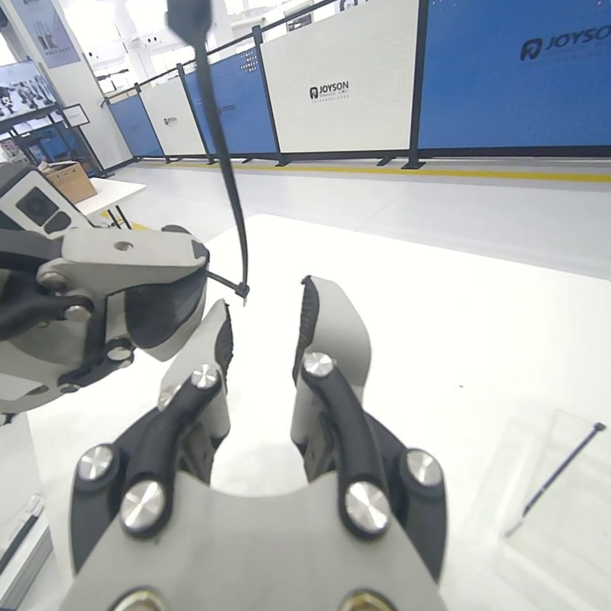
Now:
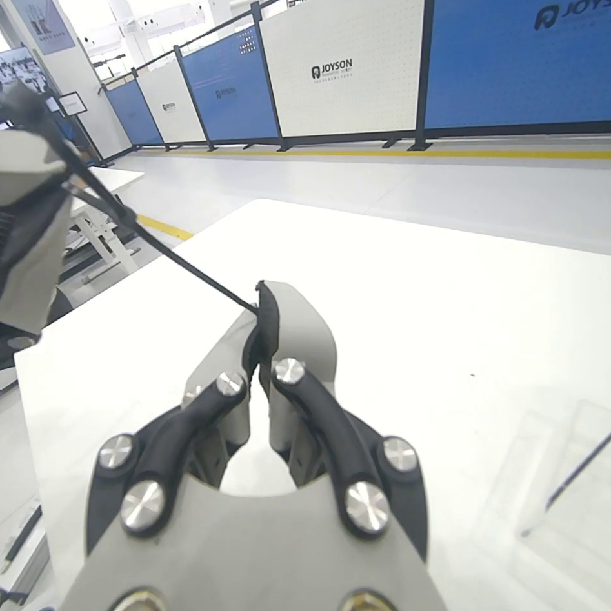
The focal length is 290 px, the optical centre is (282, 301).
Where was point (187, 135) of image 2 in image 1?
[187, 149]
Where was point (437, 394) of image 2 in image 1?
[428, 404]
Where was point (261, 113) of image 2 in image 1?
[260, 129]
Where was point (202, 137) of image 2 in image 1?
[202, 150]
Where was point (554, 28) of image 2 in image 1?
[538, 59]
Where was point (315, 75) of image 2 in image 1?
[313, 95]
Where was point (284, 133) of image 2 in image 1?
[283, 149]
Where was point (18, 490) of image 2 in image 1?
[7, 502]
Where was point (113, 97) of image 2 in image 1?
[116, 110]
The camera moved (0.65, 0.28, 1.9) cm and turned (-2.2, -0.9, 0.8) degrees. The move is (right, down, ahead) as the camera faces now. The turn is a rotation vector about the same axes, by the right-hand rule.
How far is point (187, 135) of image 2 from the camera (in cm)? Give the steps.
Match in image 1: (187, 149)
Lens distortion: small
Corrected for the turn = (187, 149) rotated by (2.2, 0.9, -0.8) degrees = (188, 137)
Parallax in y = 137 - 135 = 2 px, too small to triangulate
Depth ≈ 364.1 cm
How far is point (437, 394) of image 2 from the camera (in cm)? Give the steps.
Match in image 1: (428, 404)
Lens distortion: small
Corrected for the turn = (428, 404) rotated by (2.2, 0.9, -0.8) degrees = (433, 390)
Parallax in x = 433 - 437 = -4 px, too small to triangulate
Depth ≈ 26.4 cm
